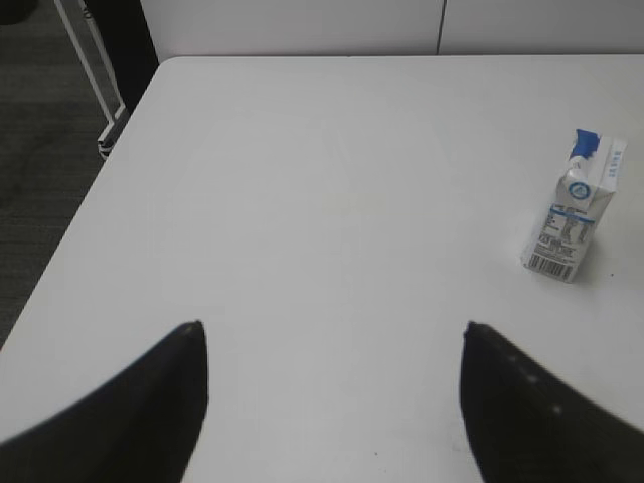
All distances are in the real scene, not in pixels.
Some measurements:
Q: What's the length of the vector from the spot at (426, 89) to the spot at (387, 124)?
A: Somewhere around 0.090 meters.
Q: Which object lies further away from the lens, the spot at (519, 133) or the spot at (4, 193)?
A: I'd go with the spot at (4, 193).
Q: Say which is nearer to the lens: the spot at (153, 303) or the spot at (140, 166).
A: Pretty sure it's the spot at (153, 303).
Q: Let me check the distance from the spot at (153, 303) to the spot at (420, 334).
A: They're about 0.222 meters apart.
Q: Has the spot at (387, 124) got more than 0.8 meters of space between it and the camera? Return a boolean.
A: false
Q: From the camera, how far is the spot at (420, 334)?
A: It's about 0.391 meters away.
